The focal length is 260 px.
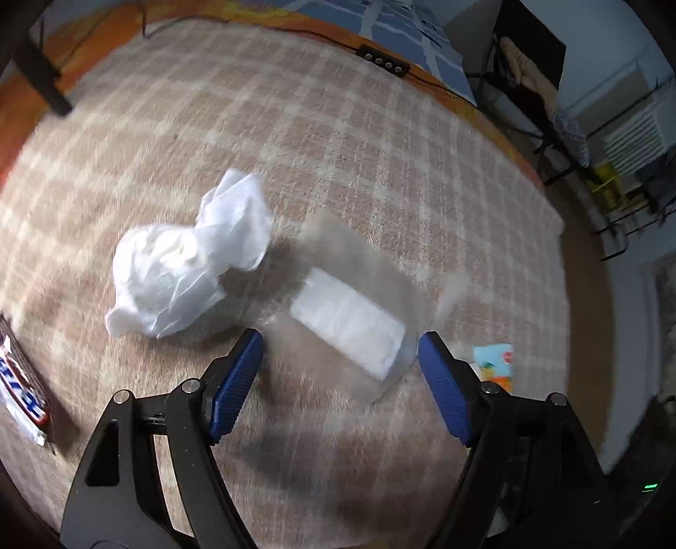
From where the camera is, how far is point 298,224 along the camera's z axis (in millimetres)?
144

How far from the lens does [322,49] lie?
0.637 ft

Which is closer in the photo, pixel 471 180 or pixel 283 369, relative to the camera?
pixel 283 369

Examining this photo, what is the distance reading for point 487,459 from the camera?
0.041 m

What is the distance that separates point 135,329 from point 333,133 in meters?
0.174

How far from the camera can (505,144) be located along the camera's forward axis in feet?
1.174

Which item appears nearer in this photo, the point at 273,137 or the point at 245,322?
the point at 245,322

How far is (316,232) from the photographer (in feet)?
0.482

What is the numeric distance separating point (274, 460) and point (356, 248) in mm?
128

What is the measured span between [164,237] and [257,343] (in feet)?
0.196

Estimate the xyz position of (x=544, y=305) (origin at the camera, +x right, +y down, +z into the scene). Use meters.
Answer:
(0.252, 0.048, 0.245)

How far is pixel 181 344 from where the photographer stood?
0.338ft

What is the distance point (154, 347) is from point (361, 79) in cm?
27.2

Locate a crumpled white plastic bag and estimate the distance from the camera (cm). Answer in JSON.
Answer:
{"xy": [181, 266], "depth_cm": 8.0}

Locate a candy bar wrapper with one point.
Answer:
(20, 389)

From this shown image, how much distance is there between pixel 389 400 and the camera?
136 mm

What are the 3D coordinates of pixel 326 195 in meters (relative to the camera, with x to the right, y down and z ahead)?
(-0.008, -0.044, 0.157)

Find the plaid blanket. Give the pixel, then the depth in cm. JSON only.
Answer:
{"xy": [338, 127], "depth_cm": 17.8}

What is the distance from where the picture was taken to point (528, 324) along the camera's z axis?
8.54 inches

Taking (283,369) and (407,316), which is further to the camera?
(407,316)
